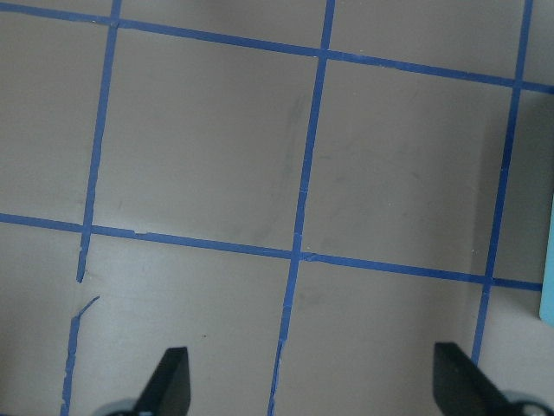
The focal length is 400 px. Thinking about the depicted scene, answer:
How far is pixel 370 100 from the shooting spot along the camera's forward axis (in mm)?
472

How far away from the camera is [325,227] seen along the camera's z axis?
18.83 inches

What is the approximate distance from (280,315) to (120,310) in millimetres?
189

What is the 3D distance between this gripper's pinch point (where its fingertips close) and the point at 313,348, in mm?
346

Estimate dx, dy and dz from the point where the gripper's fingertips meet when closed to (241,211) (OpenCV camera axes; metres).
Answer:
(-0.055, -0.053, 0.314)

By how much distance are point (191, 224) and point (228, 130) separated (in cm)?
11.8

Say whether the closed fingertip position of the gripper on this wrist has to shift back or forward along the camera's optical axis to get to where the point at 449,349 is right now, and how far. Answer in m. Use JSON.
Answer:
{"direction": "back", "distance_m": 0.024}

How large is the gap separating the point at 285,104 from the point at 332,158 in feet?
0.28

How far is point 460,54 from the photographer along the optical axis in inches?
18.64

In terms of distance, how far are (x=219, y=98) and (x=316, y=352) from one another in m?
0.32

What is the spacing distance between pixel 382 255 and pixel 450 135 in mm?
163

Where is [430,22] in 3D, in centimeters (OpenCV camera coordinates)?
(17.8, -21.7, 47.0)

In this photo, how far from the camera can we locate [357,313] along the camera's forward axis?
1.592 feet

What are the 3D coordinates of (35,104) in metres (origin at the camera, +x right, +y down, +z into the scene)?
(-0.278, -0.119, 0.459)

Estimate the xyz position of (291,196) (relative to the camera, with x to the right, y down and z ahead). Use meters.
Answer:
(0.015, -0.014, 0.475)

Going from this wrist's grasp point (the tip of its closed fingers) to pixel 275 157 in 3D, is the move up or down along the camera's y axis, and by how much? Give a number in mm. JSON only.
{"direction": "up", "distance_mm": 117}

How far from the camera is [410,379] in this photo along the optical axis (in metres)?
0.49

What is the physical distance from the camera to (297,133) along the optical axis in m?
0.47

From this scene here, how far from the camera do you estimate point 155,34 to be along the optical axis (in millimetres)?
460

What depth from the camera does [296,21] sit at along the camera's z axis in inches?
18.30

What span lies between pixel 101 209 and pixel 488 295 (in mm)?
474

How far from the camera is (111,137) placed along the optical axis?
464mm
